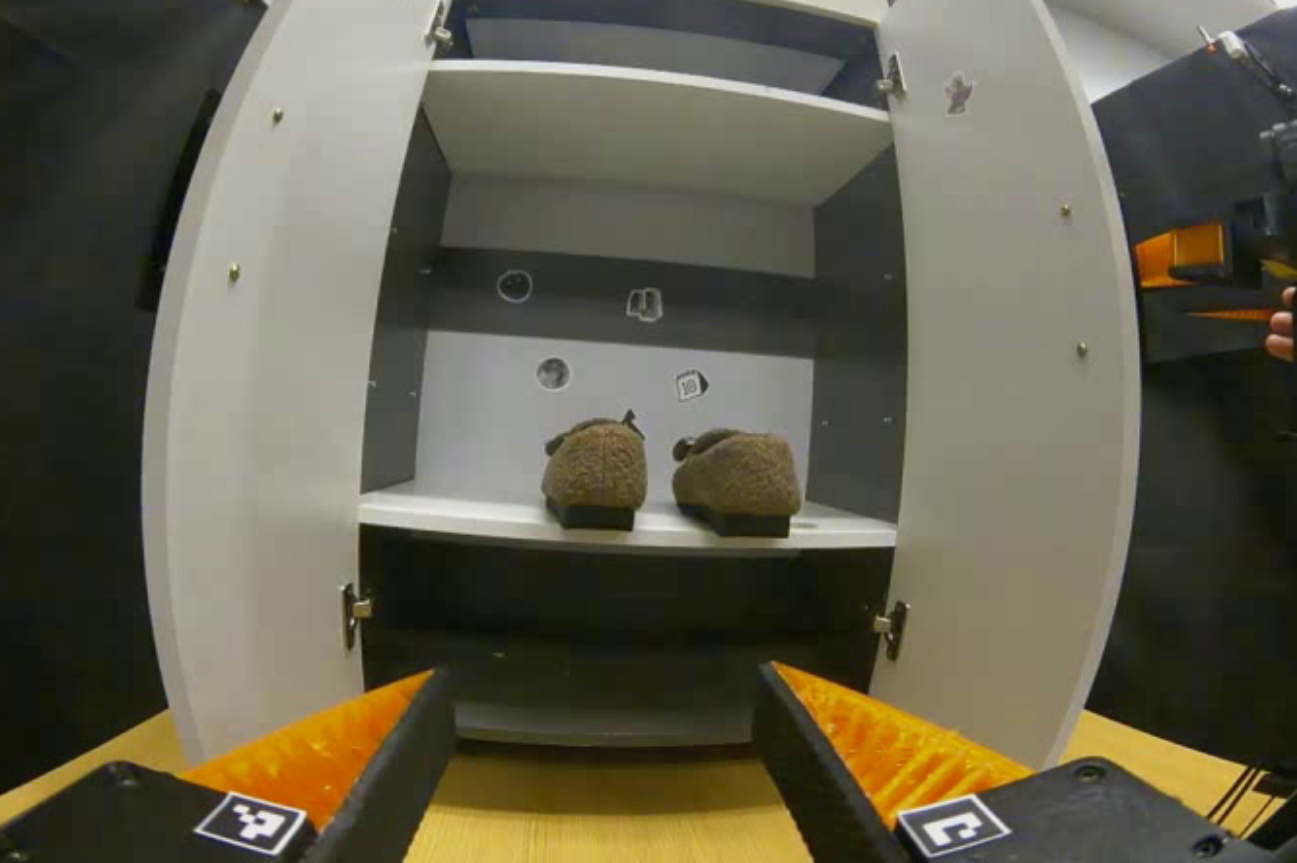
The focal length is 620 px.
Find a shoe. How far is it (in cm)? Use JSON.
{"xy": [601, 451], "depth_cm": 42.8}
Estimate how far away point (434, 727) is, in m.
0.13
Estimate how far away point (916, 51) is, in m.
0.44
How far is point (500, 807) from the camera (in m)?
0.45
